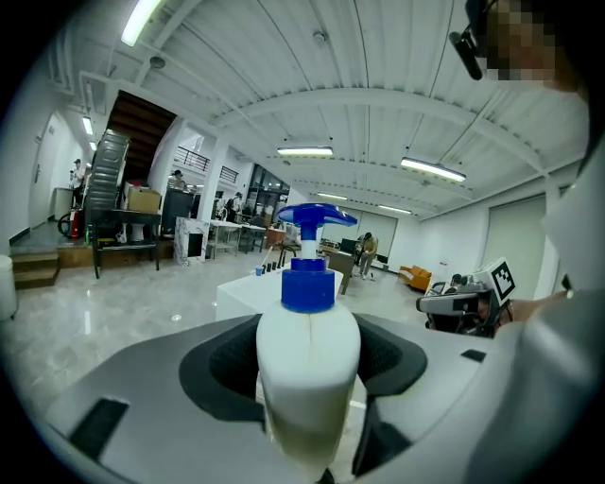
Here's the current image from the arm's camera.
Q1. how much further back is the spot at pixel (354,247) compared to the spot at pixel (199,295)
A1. About 229 cm.

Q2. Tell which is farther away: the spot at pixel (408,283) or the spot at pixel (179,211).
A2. The spot at pixel (408,283).

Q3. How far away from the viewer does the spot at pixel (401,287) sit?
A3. About 388 cm.

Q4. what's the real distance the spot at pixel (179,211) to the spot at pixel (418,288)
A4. About 664 cm.

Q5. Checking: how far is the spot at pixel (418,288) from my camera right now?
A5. About 373 cm.

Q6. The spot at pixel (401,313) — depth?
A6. About 229 cm.

